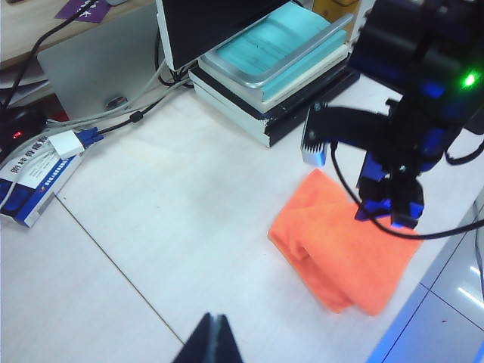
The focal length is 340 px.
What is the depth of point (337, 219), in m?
0.545
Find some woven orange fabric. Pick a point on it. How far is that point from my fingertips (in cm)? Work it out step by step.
Where the fingertips would meet: at (214, 320), depth ≈ 9.5 cm
Woven orange fabric: at (352, 264), depth ≈ 50.2 cm
Ahead = object depth - fingertip depth = 50.2 - 9.5 = 40.7 cm
Right of the fingertips ≈ 16.0 cm
Down from the fingertips ≈ 8.2 cm
Total distance = √(ahead² + right² + down²) = √(40.7² + 16.0² + 8.2²) = 44.5 cm
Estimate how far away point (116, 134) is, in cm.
63.7
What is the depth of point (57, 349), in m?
0.428
